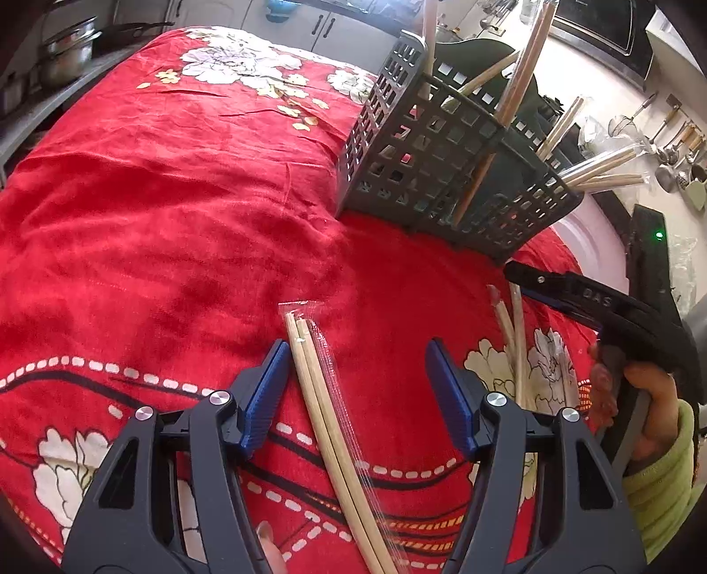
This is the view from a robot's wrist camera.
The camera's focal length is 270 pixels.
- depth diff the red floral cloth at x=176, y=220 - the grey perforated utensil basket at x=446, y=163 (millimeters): -34
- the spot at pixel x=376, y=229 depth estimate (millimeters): 180
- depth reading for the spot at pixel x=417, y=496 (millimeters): 97
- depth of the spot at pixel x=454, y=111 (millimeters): 117
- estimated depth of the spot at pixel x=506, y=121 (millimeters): 120
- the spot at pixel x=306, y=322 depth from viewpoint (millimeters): 124
